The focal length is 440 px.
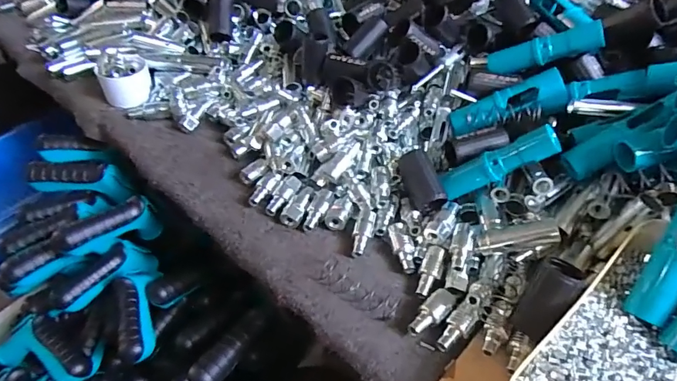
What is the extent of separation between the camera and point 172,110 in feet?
1.90

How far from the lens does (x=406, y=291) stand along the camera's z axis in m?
0.42

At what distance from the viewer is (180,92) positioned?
1.898 ft

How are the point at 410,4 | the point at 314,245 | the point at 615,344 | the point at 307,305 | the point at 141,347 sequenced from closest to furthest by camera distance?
the point at 615,344, the point at 307,305, the point at 314,245, the point at 141,347, the point at 410,4

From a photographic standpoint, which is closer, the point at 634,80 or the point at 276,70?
the point at 634,80

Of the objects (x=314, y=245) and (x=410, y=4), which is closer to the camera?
(x=314, y=245)

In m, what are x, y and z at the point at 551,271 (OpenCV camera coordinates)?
(0.163, 0.062, 0.334)

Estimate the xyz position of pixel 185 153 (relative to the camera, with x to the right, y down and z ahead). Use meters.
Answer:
(-0.191, -0.047, 0.545)

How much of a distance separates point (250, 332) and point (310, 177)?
0.20m

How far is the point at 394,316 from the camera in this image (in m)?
0.40

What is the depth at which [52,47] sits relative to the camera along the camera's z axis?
0.66 m

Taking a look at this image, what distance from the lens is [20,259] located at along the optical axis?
21.49 inches

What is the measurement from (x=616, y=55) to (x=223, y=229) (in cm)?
49.3

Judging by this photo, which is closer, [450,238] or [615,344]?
[615,344]

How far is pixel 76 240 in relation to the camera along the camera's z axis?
20.20 inches

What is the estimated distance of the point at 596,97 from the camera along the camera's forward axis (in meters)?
0.46

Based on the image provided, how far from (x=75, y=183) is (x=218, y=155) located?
21.7cm

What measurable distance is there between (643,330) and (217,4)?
24.31 inches

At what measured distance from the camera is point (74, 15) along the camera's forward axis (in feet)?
2.31

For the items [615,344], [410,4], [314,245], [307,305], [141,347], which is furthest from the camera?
[410,4]

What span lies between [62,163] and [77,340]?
24.6 centimetres

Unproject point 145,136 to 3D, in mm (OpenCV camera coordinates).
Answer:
(-252, -71, 570)

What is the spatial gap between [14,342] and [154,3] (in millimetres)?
520
